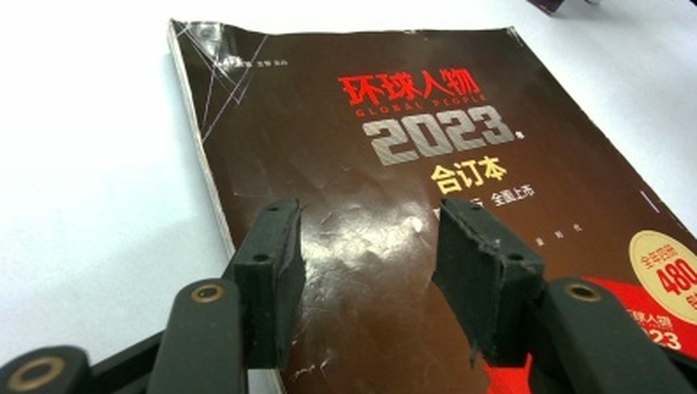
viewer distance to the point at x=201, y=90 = 142 mm
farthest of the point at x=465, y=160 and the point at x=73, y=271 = the point at x=465, y=160
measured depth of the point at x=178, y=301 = 64 mm
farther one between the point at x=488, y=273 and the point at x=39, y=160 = the point at x=39, y=160
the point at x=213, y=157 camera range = 131 mm
